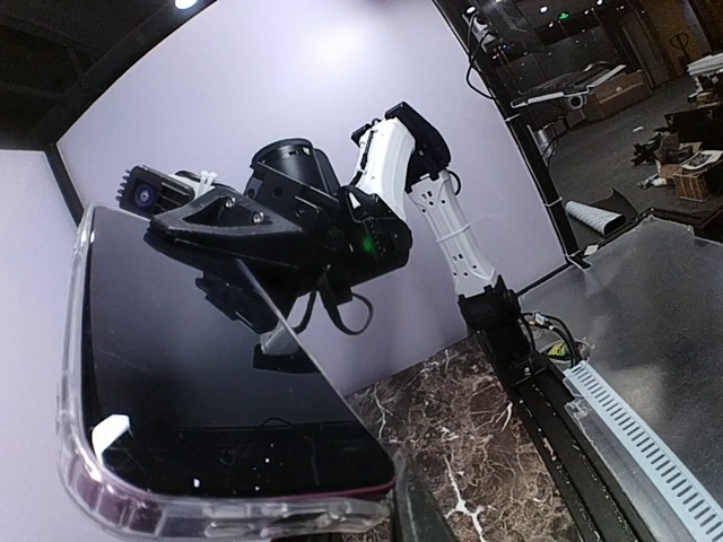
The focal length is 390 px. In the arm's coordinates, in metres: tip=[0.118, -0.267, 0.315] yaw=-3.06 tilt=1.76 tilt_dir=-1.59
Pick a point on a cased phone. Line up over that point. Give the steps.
Cased phone: pixel (193, 373)
Going straight down, the gripper lands at: (361, 477)
Gap right in the picture ~ -0.014 m
Gap up in the picture ~ -0.010 m, ignoring height (the point only appears above the landing spot because of the viewpoint)
Picture right, in the arm's axes = (cos(yaw), sin(yaw)) = (cos(-3.06), sin(-3.06)) = (-0.997, -0.082)
Picture up, in the arm's axes = (-sin(yaw), cos(yaw)) = (0.082, -0.997)
Move = gap right * picture right + gap up * picture up = -0.014 * (-0.997, -0.082) + (-0.010) * (0.082, -0.997) = (0.013, 0.011) m
New position = tip + move = (0.118, -0.267) + (0.013, 0.011) = (0.131, -0.256) m
Distance to move = sqrt(0.013**2 + 0.011**2) = 0.017 m
Lined up before the move (within 0.02 m)? 0.017 < 0.02, so yes
